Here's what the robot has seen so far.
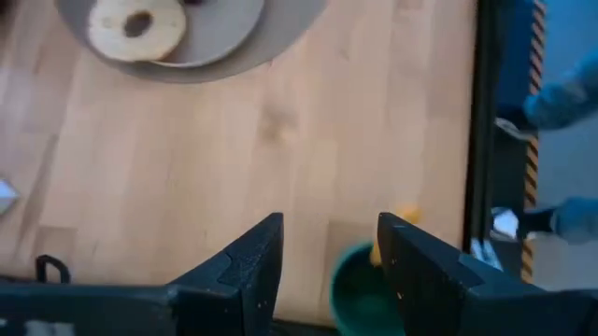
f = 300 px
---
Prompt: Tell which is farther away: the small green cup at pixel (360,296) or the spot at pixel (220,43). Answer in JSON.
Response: {"result": "spot at pixel (220,43)"}

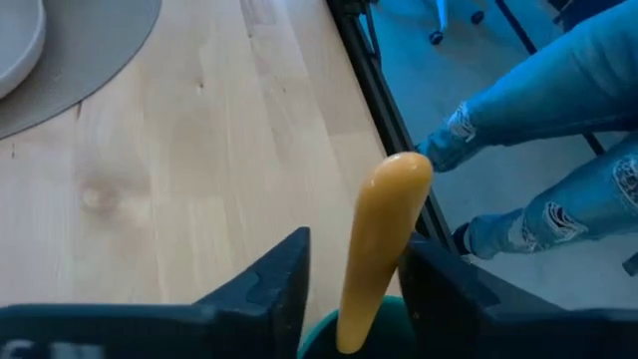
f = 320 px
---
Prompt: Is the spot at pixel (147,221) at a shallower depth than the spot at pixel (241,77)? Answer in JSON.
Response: {"result": true}

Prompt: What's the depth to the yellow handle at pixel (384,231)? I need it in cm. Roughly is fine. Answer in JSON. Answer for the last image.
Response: {"result_cm": 7}

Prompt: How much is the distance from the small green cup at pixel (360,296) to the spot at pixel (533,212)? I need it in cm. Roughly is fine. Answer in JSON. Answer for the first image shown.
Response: {"result_cm": 23}

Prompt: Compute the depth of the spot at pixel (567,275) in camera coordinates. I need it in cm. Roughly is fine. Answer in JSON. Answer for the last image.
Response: {"result_cm": 122}

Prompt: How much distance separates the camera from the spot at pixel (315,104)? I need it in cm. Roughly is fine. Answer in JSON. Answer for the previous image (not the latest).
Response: {"result_cm": 35}

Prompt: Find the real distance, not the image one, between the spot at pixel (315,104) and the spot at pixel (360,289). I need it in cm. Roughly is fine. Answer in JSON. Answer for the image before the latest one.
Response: {"result_cm": 20}

